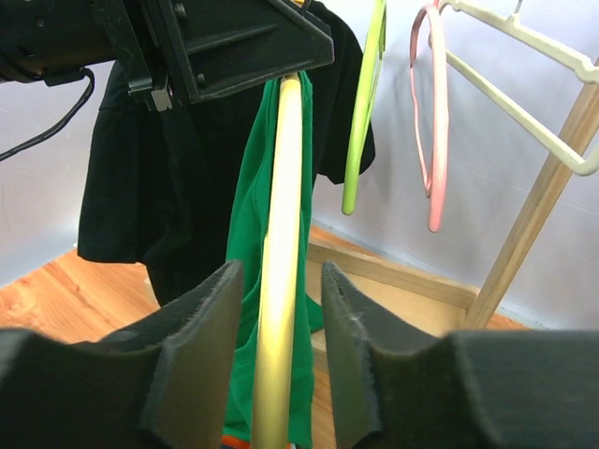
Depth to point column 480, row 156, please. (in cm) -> 60.4 cm.
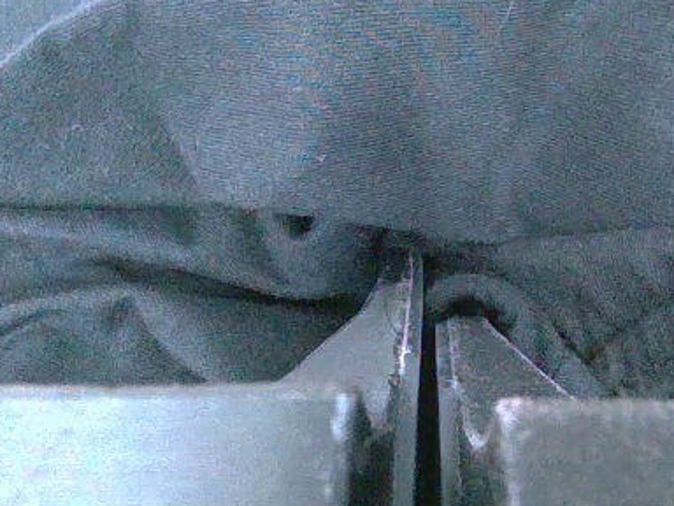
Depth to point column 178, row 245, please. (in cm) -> 12.6 cm.
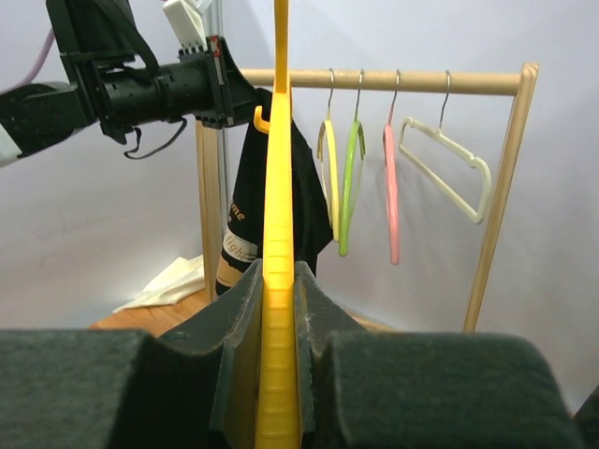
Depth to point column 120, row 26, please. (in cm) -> 33.5 cm.
